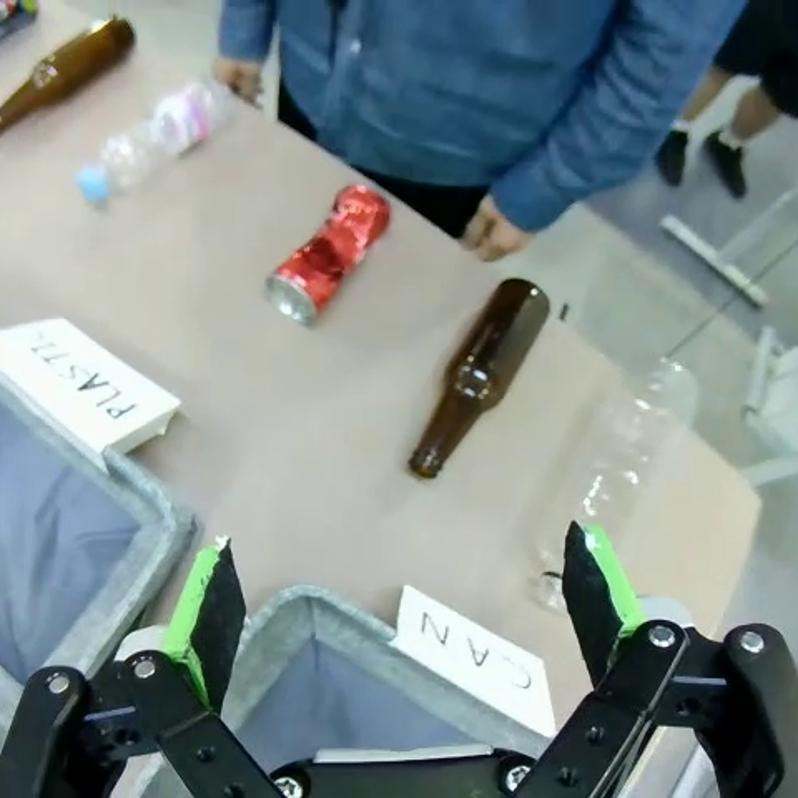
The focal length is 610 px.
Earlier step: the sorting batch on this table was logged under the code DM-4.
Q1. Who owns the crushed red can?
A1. Can't tell from the photo

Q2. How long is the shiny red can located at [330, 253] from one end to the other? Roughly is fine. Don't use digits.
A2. thirteen centimetres

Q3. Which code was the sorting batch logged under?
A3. The sorting batch was logged under the code DM-4.

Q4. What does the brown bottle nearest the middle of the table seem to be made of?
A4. Brown glass

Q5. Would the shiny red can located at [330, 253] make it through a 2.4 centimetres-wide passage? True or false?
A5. false

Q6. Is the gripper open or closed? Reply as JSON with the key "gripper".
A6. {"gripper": "open"}

